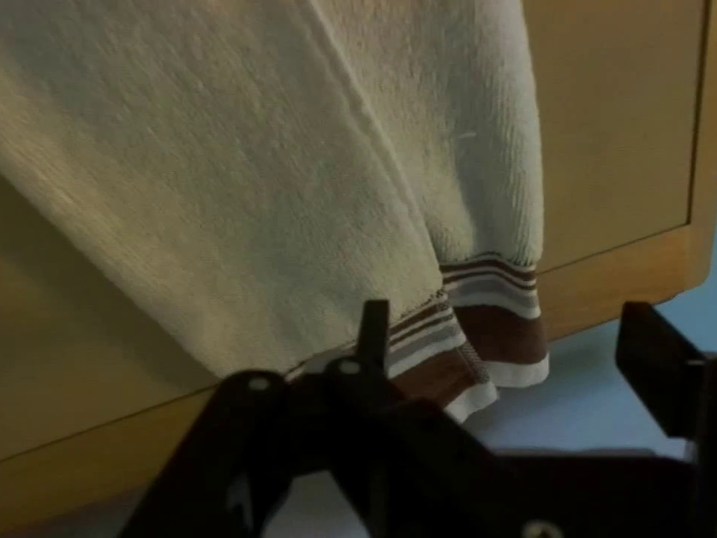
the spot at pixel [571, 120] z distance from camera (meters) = 0.22
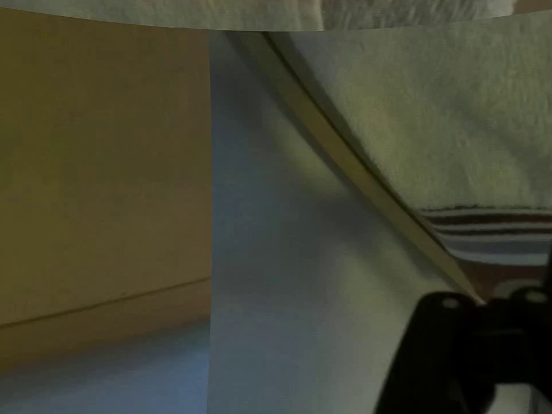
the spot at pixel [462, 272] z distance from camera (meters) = 0.18
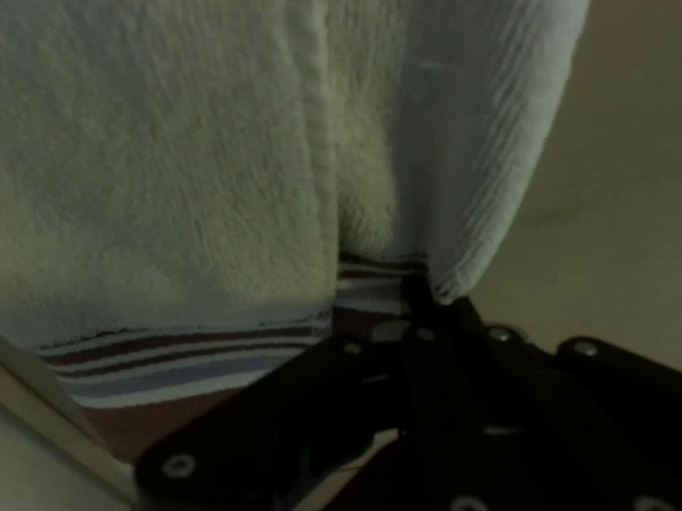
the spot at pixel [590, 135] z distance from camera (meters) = 0.13
